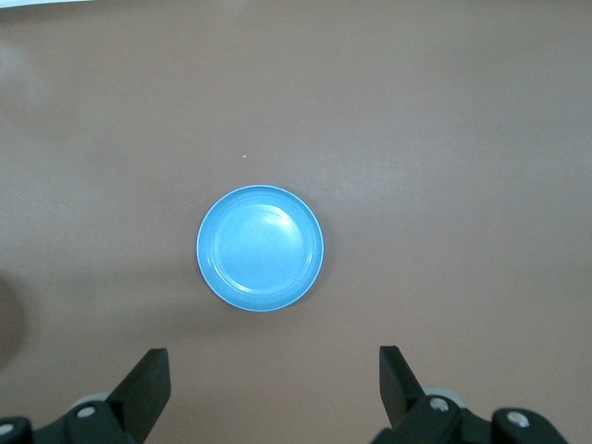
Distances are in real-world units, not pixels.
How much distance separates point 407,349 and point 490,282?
0.572ft

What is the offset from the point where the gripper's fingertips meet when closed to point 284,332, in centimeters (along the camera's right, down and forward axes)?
(-1.2, 11.7, 41.7)

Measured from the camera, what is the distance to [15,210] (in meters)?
0.57

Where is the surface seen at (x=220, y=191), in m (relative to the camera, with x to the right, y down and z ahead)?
(-0.125, -0.051, 0.576)

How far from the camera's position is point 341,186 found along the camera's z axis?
1.892 feet

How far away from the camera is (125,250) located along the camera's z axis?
22.70 inches

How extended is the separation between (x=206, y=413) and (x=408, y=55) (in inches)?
26.29

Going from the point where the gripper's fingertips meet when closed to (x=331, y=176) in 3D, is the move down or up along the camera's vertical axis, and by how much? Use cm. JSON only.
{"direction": "up", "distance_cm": 13.6}

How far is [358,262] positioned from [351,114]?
238 mm

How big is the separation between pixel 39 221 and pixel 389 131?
58.5 cm

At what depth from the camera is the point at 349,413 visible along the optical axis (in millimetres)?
584

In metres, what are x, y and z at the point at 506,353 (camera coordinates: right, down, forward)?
(0.343, 0.215, 0.584)

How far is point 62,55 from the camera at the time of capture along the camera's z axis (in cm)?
56.9

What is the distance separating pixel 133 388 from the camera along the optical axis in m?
0.12

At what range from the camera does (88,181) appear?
574 millimetres

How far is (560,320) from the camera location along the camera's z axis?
0.58m

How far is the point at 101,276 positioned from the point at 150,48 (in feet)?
1.23

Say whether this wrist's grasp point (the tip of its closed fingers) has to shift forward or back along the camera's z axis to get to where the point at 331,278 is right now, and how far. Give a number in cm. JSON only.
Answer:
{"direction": "forward", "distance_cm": 41.6}

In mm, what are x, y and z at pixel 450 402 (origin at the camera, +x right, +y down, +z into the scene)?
(45, 53, 104)

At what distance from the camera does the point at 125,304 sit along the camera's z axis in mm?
578

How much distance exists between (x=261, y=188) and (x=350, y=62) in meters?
0.25

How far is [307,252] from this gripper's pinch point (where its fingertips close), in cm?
40.6
